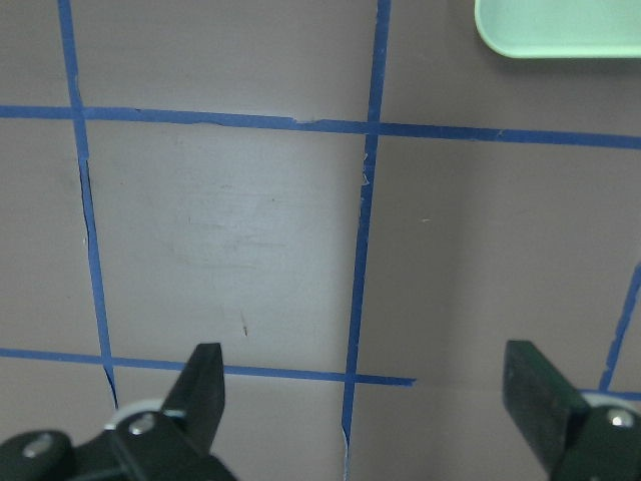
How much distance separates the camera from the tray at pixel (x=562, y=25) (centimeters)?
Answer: ~34.0cm
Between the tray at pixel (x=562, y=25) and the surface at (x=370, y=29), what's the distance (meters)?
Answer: ~0.140m
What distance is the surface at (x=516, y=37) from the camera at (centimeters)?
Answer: ~34.3cm
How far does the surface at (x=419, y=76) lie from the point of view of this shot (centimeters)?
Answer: ~35.8cm
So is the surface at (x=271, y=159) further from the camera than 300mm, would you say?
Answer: Yes
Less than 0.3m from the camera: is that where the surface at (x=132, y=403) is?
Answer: No
